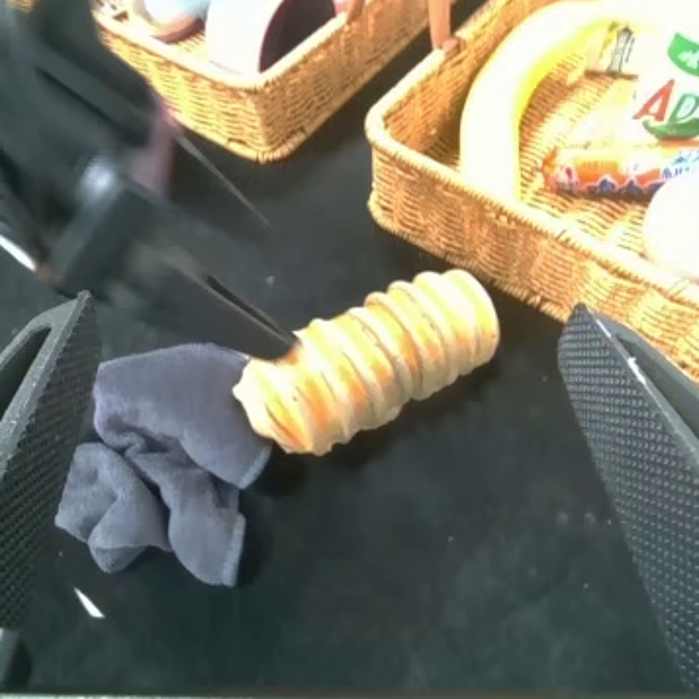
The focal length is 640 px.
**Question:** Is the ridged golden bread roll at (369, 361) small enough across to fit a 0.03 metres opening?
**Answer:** no

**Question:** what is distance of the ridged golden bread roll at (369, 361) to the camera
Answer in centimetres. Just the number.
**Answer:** 30

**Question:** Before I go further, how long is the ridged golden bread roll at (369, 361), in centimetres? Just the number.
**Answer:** 14

